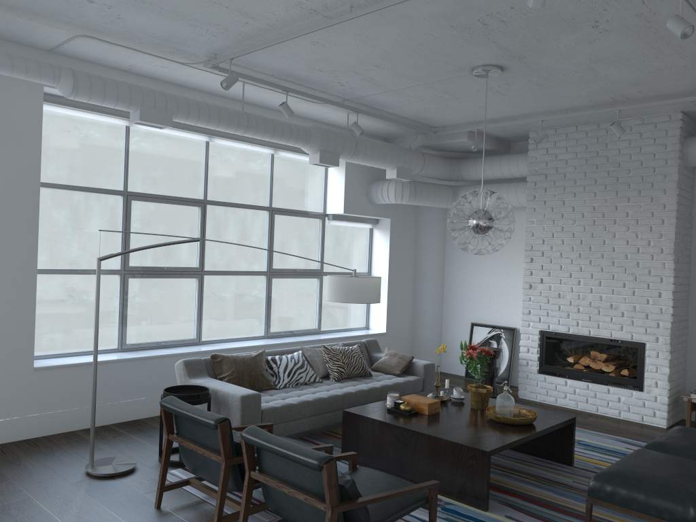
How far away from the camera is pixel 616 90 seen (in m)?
5.46

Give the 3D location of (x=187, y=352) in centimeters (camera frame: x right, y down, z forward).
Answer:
(-161, 92, 607)

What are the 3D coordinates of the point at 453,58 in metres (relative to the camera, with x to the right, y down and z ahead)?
(0.84, -1.61, 4.77)

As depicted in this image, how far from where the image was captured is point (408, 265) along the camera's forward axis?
8.63m

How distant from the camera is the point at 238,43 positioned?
4.63m

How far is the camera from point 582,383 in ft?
22.1

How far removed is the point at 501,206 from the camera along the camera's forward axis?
7712mm

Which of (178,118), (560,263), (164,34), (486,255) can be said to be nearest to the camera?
(164,34)

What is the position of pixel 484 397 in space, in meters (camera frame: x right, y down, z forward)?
(1.12, 1.12, 4.95)

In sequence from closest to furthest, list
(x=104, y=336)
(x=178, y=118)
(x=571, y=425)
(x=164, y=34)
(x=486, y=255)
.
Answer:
(x=164, y=34) < (x=571, y=425) < (x=178, y=118) < (x=486, y=255) < (x=104, y=336)

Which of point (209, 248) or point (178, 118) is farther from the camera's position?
point (209, 248)

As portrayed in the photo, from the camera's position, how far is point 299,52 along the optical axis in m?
4.79

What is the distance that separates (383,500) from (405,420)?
1.51 m

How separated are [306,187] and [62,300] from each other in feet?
44.7

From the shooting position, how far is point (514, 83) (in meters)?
5.40

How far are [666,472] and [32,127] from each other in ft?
17.0

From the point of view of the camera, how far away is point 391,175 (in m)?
7.35

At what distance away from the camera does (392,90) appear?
5.75 m

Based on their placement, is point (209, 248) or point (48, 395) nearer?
point (48, 395)

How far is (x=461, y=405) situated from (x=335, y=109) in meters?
3.45

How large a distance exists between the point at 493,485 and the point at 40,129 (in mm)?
4554

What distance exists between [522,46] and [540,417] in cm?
286

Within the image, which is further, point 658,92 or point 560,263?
point 560,263
